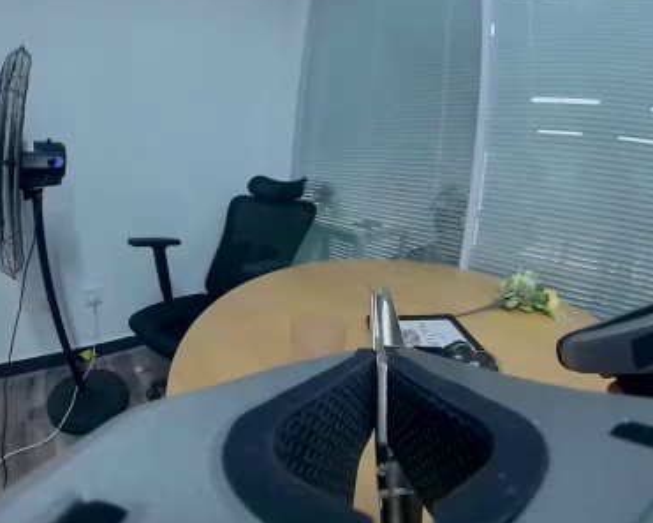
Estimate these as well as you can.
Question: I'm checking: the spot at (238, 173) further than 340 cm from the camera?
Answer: nope

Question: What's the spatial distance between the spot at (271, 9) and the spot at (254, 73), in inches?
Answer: 18.7 in

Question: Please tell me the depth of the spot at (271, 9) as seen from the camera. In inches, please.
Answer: 48.1 in

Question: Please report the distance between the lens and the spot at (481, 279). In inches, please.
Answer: 32.5 in

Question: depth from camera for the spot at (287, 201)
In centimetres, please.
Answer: 135.8 cm

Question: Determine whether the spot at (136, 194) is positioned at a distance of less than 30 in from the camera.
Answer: nope

